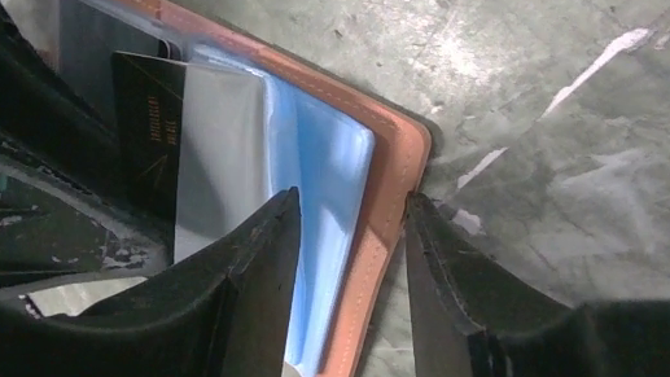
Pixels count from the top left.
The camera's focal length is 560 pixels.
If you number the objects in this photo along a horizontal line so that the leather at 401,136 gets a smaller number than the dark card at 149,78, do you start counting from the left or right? Right
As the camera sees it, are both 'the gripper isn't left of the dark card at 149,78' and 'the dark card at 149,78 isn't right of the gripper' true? Yes
